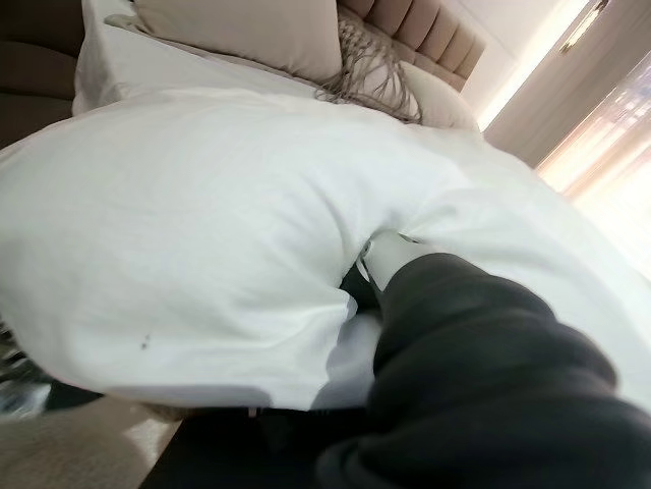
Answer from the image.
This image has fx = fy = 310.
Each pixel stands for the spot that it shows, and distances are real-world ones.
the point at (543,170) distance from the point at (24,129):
2.95 m.
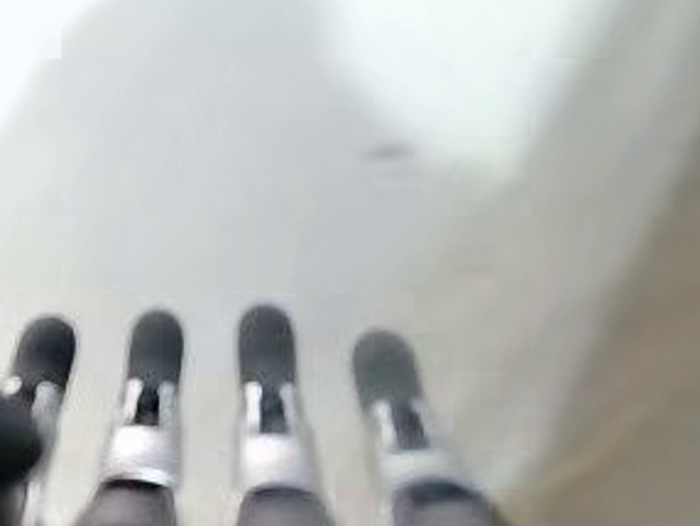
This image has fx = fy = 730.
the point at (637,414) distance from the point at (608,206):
0.09 m.
